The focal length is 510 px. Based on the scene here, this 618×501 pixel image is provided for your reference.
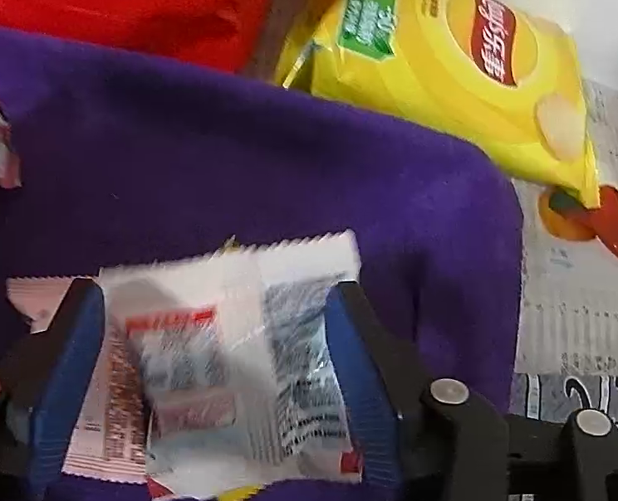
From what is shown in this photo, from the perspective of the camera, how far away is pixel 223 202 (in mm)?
217

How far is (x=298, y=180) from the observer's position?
226 mm

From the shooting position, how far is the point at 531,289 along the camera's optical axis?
235 millimetres

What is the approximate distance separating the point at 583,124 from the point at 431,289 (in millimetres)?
142

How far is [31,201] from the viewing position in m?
0.200

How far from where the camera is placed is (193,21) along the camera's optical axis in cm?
19.8

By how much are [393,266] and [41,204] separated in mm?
155

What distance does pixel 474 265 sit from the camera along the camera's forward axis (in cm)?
20.5

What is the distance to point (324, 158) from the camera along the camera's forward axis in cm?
22.5

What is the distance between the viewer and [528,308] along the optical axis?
0.229m

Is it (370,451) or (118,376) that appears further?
(118,376)

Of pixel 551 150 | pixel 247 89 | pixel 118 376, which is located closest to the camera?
pixel 118 376

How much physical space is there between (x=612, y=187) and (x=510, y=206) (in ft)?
0.396

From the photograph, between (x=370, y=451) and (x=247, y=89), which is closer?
(x=370, y=451)

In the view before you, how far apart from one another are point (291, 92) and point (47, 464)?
0.595 feet

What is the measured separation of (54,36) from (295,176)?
0.437 ft

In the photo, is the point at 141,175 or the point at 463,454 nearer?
the point at 463,454

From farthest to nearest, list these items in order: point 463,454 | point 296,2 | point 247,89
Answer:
1. point 296,2
2. point 247,89
3. point 463,454

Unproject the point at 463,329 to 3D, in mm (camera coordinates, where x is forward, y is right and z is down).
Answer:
(193, 60, 32)

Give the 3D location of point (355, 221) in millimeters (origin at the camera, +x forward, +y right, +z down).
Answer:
(223, 21, -12)

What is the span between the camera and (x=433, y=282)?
0.207 m

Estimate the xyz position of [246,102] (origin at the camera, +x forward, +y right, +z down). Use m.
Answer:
(0.215, -0.027, -0.064)
